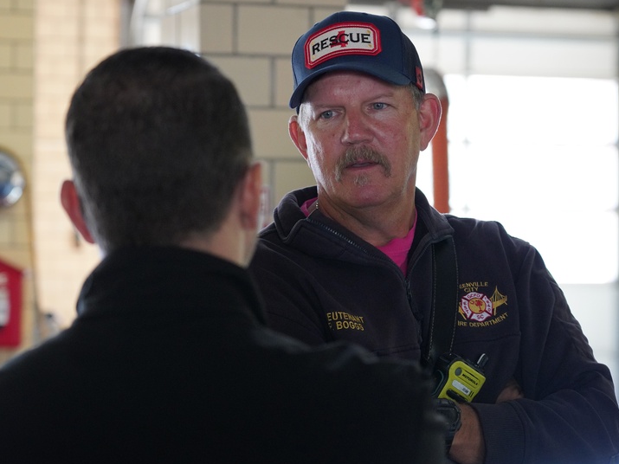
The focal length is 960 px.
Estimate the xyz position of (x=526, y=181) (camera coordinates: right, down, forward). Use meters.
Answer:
(1.95, -0.46, 8.73)

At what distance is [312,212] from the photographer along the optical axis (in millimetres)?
1815

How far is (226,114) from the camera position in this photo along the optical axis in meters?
1.01

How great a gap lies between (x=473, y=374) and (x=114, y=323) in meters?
0.93

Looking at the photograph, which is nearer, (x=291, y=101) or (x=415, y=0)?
(x=291, y=101)

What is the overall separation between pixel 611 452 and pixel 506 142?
7.15 m

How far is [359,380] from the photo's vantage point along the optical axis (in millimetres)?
957

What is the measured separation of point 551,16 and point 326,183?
24.4 feet

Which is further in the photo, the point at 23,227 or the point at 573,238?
the point at 573,238

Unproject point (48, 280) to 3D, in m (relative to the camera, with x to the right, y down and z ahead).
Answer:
(-2.04, 0.38, 7.49)

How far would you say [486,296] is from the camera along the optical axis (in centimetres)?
179

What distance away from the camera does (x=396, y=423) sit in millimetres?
958

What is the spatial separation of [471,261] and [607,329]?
7.60 metres

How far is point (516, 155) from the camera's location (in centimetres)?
871

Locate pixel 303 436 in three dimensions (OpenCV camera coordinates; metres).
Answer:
(-0.01, 0.20, 0.92)

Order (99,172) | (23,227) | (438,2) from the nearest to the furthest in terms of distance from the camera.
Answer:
(99,172) → (23,227) → (438,2)

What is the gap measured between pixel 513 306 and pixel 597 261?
752 centimetres

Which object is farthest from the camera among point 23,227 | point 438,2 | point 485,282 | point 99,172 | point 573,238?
point 573,238

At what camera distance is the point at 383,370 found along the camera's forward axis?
0.97 meters

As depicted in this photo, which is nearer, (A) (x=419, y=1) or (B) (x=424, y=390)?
(B) (x=424, y=390)

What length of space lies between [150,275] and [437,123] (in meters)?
1.19

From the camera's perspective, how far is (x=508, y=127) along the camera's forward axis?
28.5 feet

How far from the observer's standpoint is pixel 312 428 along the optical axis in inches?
36.5
